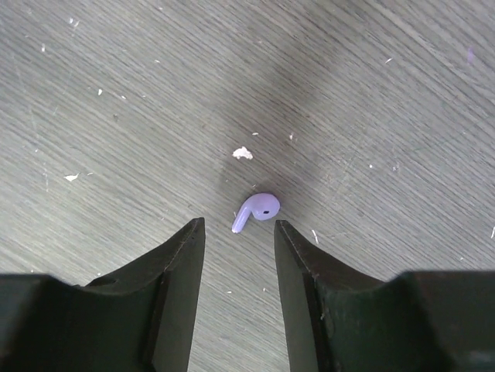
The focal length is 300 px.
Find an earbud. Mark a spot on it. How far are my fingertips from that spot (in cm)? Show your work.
Where the fingertips would meet: at (238, 226), depth ≈ 14.9 cm
Earbud: at (264, 205), depth ≈ 16.3 cm
Ahead = object depth − fingertip depth = 16.3 − 14.9 = 1.4 cm
Right of the fingertips ≈ 1.3 cm
Down from the fingertips ≈ -0.9 cm
Total distance = √(ahead² + right² + down²) = √(1.4² + 1.3² + (-0.9)²) = 2.1 cm
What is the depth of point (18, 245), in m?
0.211
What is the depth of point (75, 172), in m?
0.182
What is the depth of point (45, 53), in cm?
15.6
